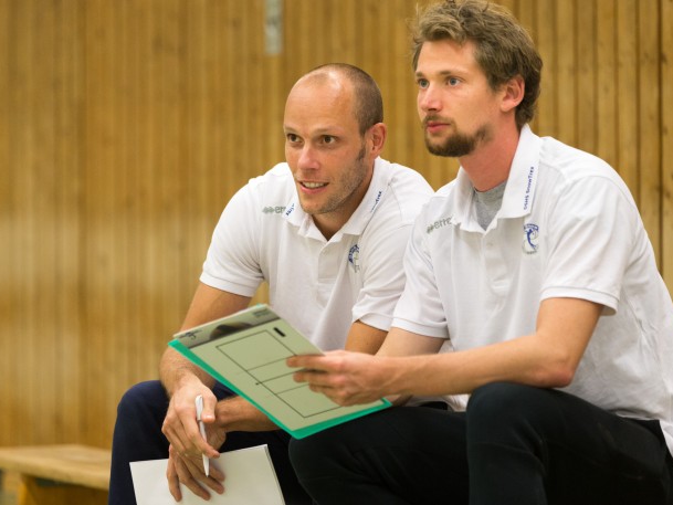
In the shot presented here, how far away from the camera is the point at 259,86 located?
9.76 meters

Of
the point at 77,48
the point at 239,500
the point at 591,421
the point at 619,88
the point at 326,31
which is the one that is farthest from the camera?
the point at 77,48

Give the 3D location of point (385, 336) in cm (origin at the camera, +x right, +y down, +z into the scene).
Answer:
(11, 19, 514)

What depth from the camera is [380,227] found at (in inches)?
211

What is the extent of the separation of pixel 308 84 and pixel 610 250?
4.43 ft

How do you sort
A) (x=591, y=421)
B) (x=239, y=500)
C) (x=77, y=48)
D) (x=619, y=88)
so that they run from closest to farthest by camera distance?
1. (x=591, y=421)
2. (x=239, y=500)
3. (x=619, y=88)
4. (x=77, y=48)

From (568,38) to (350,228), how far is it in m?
2.64

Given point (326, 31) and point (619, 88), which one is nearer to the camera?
point (619, 88)

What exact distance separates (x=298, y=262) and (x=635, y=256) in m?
1.47

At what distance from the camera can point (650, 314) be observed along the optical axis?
4.42 m

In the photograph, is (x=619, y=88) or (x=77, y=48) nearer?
(x=619, y=88)

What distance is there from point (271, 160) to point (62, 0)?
6.97 ft

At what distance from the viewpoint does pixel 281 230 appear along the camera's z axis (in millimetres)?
5728

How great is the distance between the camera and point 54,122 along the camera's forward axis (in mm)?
11299

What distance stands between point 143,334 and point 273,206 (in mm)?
4875

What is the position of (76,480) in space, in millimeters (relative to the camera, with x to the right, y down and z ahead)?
(-855, 749, 7377)

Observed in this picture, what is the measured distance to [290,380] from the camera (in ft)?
13.6

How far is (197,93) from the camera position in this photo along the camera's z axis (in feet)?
33.4

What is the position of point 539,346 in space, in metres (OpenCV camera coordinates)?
(0.36, 0.17, 3.95)

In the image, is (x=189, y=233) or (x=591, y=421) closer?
(x=591, y=421)

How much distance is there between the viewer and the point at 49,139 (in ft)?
37.3

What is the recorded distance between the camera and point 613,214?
4.20 metres

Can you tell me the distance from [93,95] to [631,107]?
4068 mm
